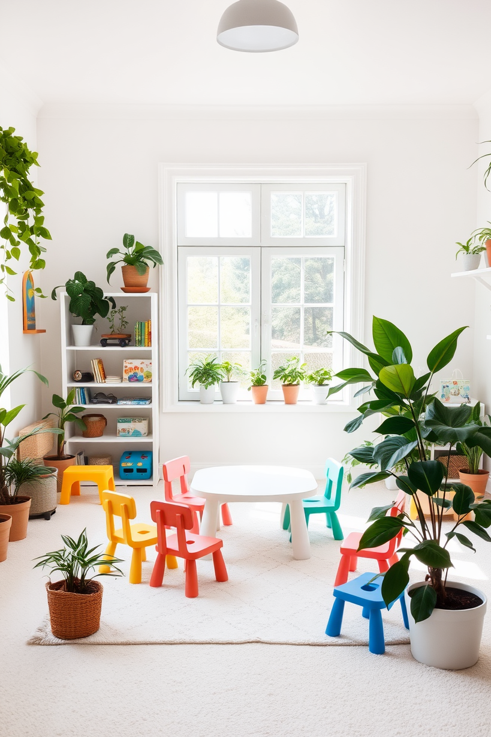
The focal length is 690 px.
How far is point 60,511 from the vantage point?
4718mm

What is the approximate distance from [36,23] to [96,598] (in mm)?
3042

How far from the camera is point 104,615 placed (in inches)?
122

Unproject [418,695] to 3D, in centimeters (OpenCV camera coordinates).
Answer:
(62, 118, 245)

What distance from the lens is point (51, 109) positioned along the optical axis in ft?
17.8

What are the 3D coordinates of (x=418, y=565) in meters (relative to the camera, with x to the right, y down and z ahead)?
(0.95, 1.08, 3.74)

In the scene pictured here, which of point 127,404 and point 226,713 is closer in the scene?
point 226,713

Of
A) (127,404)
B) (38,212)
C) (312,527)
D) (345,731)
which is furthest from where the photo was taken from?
(127,404)

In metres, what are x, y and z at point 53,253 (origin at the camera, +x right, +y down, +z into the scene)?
(-1.53, -0.91, 5.54)

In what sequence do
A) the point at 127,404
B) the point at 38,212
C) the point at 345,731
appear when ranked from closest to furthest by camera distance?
the point at 345,731 < the point at 38,212 < the point at 127,404

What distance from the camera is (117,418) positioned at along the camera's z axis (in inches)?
223

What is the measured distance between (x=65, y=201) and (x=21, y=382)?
1.49 meters

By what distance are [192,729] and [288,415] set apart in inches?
138

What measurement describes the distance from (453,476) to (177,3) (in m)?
3.56

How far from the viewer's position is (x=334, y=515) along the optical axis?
4144mm

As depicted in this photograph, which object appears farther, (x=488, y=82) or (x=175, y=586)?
(x=488, y=82)

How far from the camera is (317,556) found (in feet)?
12.7

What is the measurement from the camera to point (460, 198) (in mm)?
5464

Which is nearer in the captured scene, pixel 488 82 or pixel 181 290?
pixel 488 82

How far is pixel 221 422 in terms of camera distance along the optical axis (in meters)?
5.65

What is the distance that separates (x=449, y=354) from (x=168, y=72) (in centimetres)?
304

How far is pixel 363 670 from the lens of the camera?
2622 mm

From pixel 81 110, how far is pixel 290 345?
2477 millimetres
